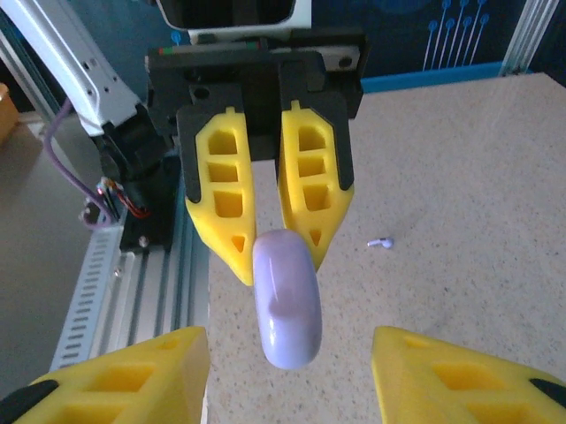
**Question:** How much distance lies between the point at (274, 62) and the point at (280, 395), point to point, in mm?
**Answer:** 311 mm

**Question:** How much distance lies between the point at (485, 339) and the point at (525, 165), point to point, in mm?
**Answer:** 321 mm

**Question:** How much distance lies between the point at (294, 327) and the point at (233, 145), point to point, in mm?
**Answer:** 72 mm

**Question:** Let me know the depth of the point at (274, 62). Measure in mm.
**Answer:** 140 mm

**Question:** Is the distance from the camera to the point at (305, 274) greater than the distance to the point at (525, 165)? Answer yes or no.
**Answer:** no

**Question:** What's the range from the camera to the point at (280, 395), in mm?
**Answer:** 339 mm

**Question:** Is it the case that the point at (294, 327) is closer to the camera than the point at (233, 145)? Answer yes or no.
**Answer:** yes

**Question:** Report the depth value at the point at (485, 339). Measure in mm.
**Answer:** 361 mm

